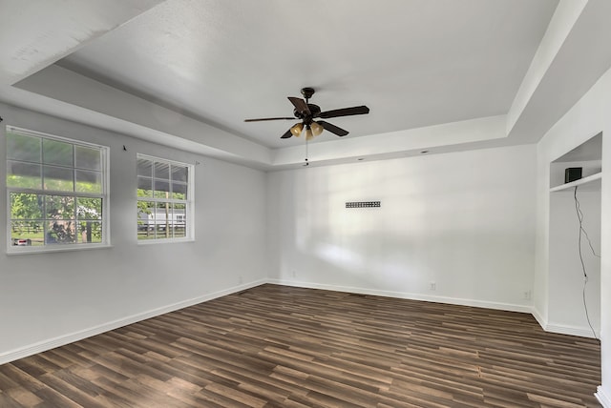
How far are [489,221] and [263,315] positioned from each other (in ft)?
12.7

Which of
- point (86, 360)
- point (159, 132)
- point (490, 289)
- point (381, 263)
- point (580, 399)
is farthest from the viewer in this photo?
point (381, 263)

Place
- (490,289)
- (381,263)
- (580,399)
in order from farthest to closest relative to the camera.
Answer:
(381,263) > (490,289) > (580,399)

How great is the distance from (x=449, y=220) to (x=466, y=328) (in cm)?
182

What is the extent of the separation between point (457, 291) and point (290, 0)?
4835 mm

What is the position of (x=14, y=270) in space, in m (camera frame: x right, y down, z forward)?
(-3.00, 0.68, 2.94)

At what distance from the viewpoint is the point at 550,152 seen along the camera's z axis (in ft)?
12.2

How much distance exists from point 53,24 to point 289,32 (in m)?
1.51

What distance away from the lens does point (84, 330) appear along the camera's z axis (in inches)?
135

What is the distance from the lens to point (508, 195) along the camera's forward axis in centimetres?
450

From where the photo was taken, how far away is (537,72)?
8.11 ft

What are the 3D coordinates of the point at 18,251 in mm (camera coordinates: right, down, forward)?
(-2995, 493, 2977)

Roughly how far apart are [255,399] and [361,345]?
4.62 feet

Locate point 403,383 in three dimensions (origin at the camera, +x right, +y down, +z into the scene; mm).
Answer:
(840, 1545, 2447)

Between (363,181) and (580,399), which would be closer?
(580,399)

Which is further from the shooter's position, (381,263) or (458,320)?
(381,263)

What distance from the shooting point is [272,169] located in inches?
250

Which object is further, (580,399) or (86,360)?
(86,360)

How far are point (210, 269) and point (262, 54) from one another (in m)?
3.90

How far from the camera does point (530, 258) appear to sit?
4.34m

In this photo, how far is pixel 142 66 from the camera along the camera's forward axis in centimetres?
276

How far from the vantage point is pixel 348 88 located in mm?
3207

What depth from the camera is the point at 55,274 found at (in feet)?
10.6
